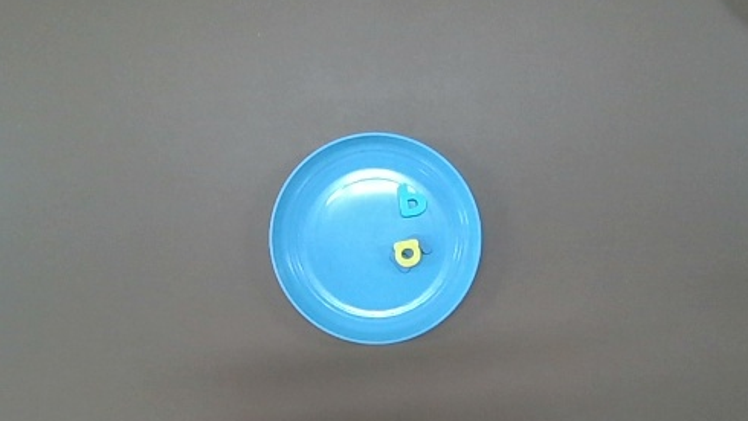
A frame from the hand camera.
From the image, the width of the blue plate is estimated at 20 cm.
The scene depth at the blue plate is 57 cm.
